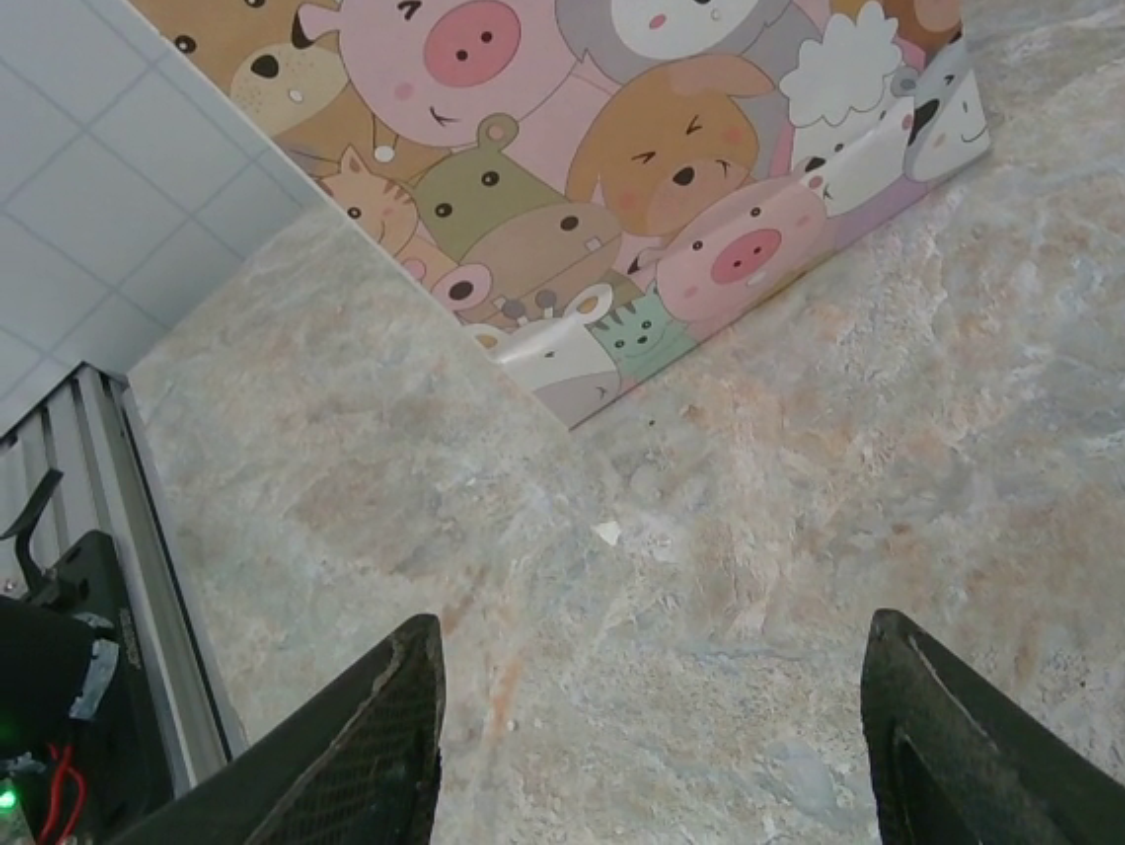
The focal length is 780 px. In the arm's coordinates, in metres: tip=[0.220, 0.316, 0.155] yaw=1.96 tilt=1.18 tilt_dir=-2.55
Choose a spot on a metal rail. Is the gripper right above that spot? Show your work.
Metal rail: at (149, 549)
Going straight down, the gripper lands at: (904, 827)
Error right in the picture ~ -0.375 m
Error up in the picture ~ 0.151 m
Picture right, in the arm's axes = (cos(yaw), sin(yaw)) = (cos(1.96), sin(1.96)) = (-0.379, 0.925)
Picture up, in the arm's axes = (-sin(yaw), cos(yaw)) = (-0.925, -0.379)
Move = error right * picture right + error up * picture up = -0.375 * (-0.379, 0.925) + 0.151 * (-0.925, -0.379) = (0.002, -0.404) m
Target = tip + move = (0.220, 0.316) + (0.002, -0.404) = (0.222, -0.088) m
Length of the move = sqrt(0.002**2 + (-0.404)**2) = 0.404 m
Lined up (within 0.02 m)? 0.404 >= 0.02, so no
